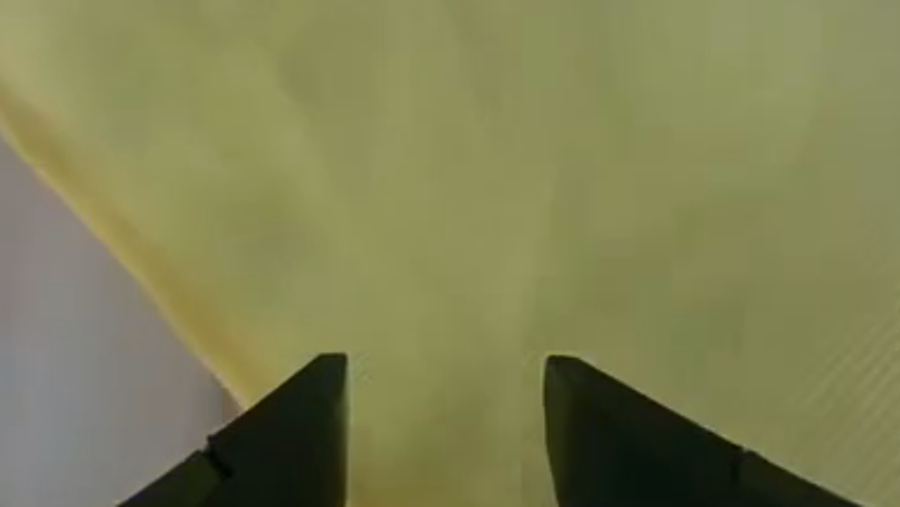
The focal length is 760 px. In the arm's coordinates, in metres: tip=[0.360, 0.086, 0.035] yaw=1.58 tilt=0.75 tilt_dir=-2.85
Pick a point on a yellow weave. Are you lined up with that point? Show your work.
Yellow weave: pixel (513, 132)
Going straight down, the gripper lands at: (477, 417)
Error right in the image ≈ 0.011 m
Error up in the image ≈ 0.055 m
Image right, in the arm's axes = (cos(yaw), sin(yaw)) = (cos(1.58), sin(1.58)) = (-0.009, 1.000)
Image up, in the arm's axes = (-sin(yaw), cos(yaw)) = (-1.000, -0.009)
Move = error right × image right + error up × image up = 0.011 × (-0.009, 1.000) + 0.055 × (-1.000, -0.009) = (-0.055, 0.011) m
New position = tip + move = (0.360, 0.086) + (-0.055, 0.011) = (0.305, 0.097) m
Length of the move = √((-0.055)² + 0.011²) = 0.056 m
Lined up (within 0.02 m)? 0.056 ≥ 0.02, so no
